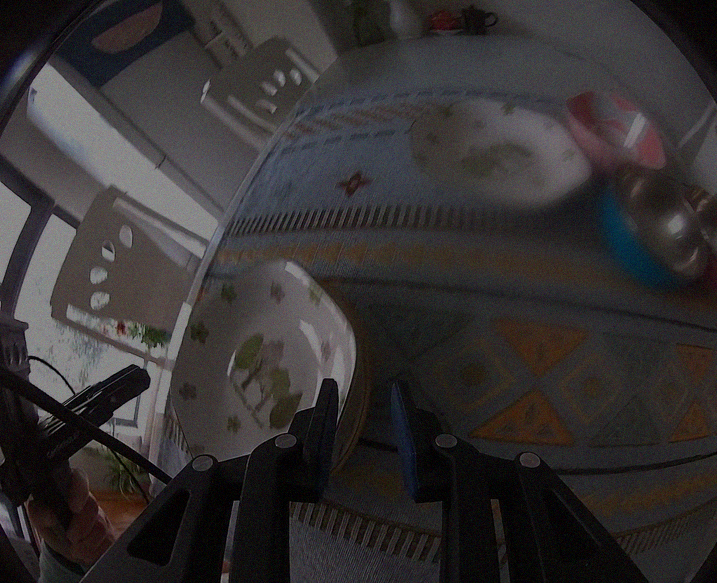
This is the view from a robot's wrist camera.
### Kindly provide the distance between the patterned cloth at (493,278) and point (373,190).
Roughly 6.2 in

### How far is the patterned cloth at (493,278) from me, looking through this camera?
Roughly 7.9 in

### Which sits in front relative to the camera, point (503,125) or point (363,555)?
Point (363,555)

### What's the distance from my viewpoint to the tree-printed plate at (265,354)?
Roughly 9.1 in

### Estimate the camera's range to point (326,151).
Roughly 12.9 in

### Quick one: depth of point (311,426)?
Roughly 3.4 in

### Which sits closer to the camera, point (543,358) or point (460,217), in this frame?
Point (543,358)

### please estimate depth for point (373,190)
Roughly 10.7 in

